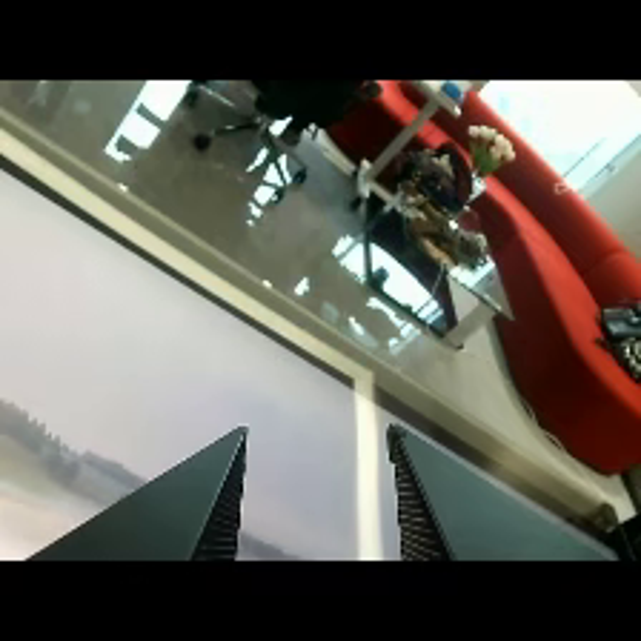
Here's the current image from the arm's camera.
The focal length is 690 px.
(1) Distance between the spot at (273, 433) and the spot at (370, 444) please
a: 0.196 meters
b: 0.294 meters
Solution: a
(2) How far does the camera sit from the spot at (370, 444)?
a: 0.155 meters
b: 0.290 meters
c: 1.012 meters
d: 0.542 meters
Solution: c
(3) Which is at a greater distance from the camera, the spot at (93, 299) or the spot at (404, 404)?
a: the spot at (404, 404)
b: the spot at (93, 299)
Solution: a
